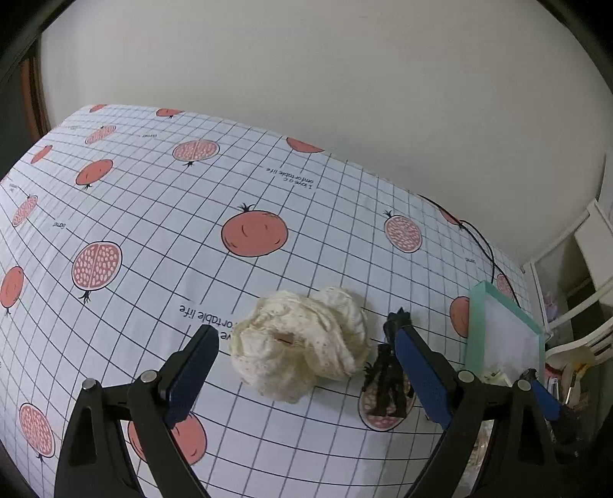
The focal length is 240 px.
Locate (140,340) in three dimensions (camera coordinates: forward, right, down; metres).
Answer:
(0.157, -0.141, 0.065)

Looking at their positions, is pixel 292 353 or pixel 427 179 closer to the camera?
pixel 292 353

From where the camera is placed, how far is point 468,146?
0.31m

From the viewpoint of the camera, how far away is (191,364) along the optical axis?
0.253ft

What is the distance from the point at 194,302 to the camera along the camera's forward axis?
18.9 centimetres

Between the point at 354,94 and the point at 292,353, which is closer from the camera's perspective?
the point at 292,353

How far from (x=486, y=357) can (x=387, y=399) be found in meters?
0.17

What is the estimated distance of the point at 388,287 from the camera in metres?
0.25

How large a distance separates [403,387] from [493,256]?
0.35 m

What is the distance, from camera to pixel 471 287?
29.0 cm

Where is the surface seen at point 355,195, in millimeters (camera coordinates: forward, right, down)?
(318, 71, -97)

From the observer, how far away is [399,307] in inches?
9.45

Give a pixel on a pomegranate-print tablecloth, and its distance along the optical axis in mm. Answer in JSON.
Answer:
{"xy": [153, 215], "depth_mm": 221}

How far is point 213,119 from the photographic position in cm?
34.5

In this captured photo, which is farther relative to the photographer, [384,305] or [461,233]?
[461,233]

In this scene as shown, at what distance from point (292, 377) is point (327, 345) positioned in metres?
0.03

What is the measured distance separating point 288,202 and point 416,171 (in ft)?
0.88

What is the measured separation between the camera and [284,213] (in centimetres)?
26.7
